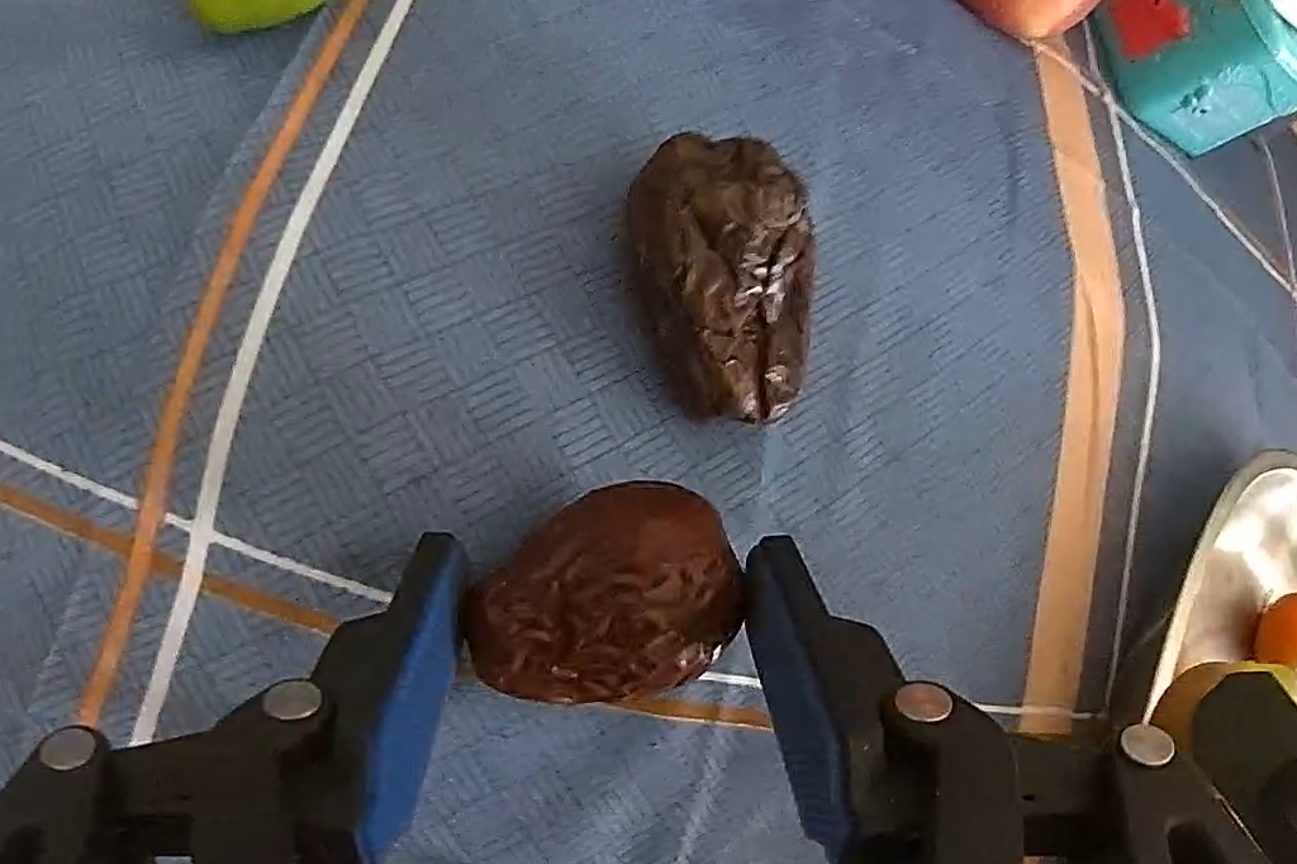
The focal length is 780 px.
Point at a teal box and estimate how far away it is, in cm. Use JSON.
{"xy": [1206, 63], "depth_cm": 21.8}
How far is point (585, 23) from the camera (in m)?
0.17
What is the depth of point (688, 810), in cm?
12.9
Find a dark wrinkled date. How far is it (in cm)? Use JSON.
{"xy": [721, 236], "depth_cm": 13.6}
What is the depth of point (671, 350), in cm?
14.3
